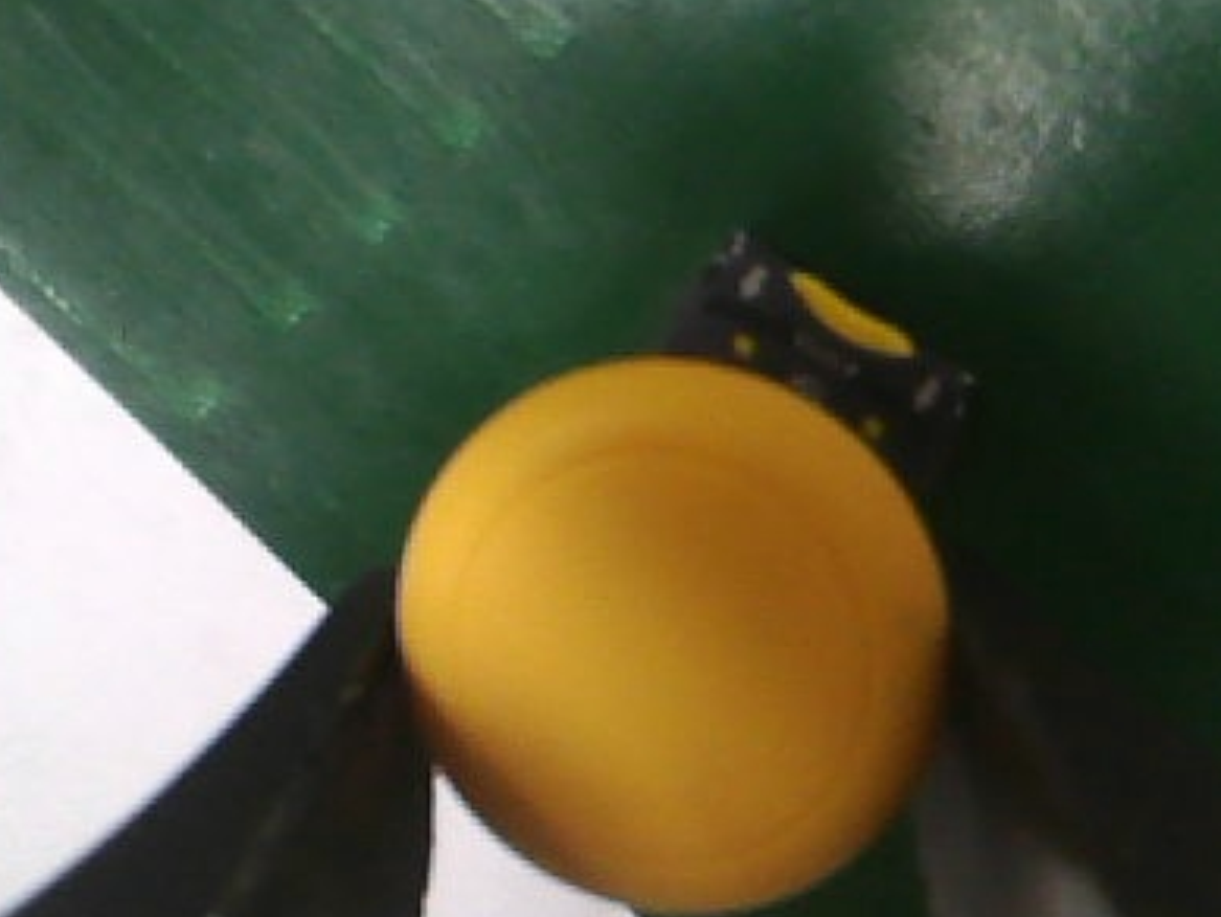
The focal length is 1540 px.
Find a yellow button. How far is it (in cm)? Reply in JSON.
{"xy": [676, 591], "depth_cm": 9.7}
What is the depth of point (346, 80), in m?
0.176
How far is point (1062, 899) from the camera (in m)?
0.077
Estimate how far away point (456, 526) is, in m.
0.100
